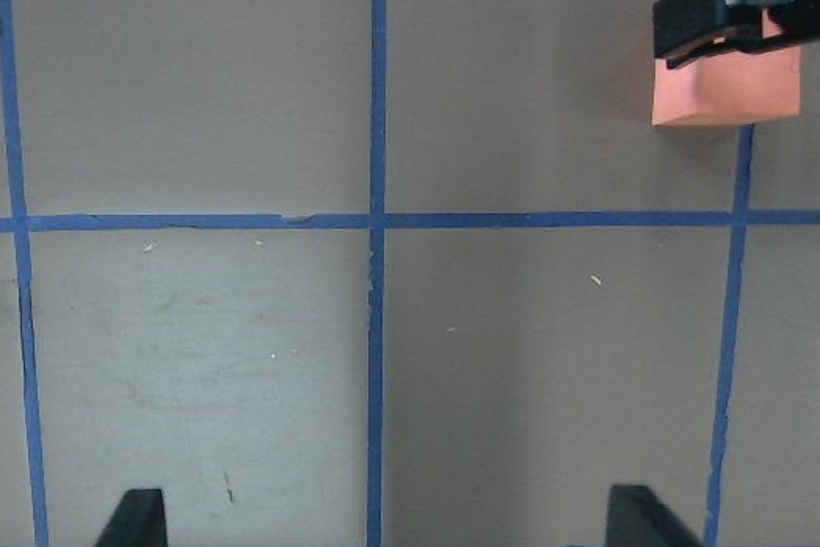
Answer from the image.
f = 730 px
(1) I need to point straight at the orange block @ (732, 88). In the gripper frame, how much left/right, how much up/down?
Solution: The sideways and vertical offset from the gripper's axis to the orange block @ (732, 88) is 20.9 cm right and 11.6 cm up.
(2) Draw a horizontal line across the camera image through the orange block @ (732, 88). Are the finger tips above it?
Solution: No.
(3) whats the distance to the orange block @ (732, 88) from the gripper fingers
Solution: The gap from the gripper tips to the orange block @ (732, 88) is around 37.5 cm.
